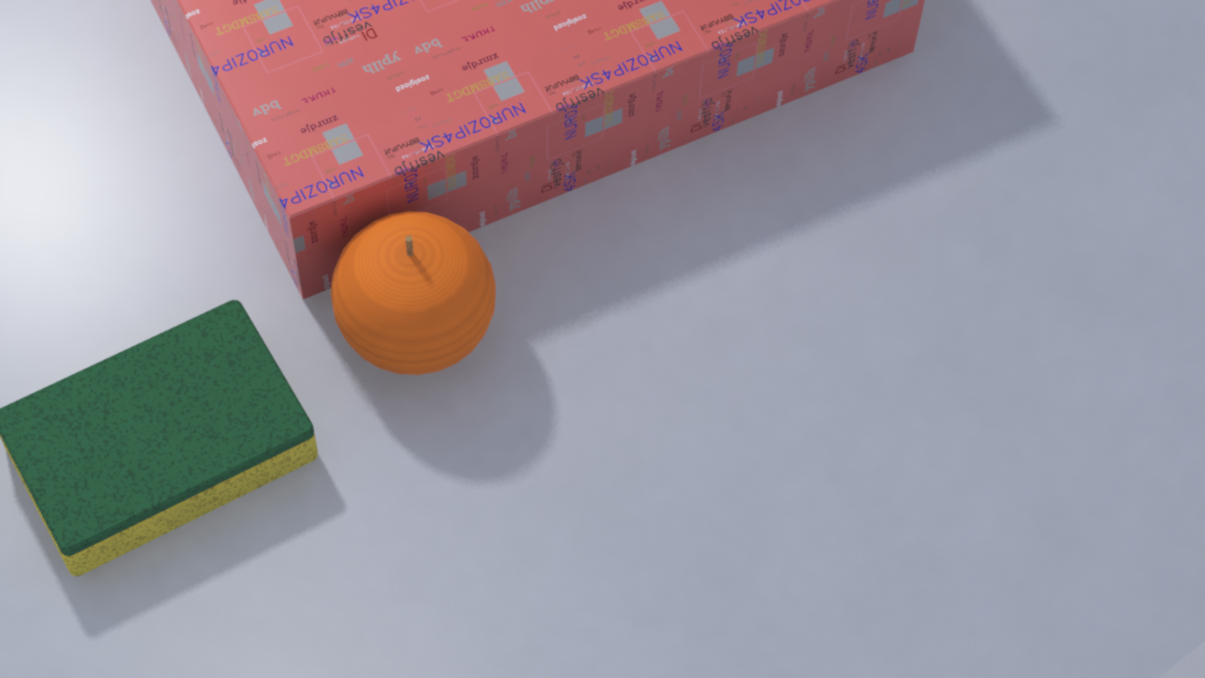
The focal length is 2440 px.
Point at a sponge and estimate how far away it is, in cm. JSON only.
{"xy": [156, 436], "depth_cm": 87.8}
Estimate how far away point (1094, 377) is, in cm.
92.6
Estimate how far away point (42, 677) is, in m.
0.857
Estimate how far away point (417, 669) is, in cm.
86.2
